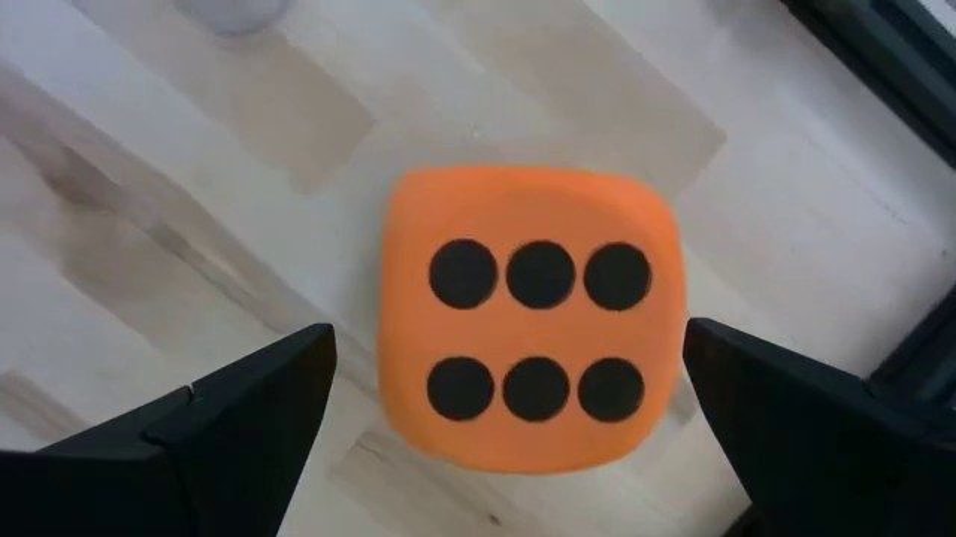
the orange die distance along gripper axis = 0.4 inches
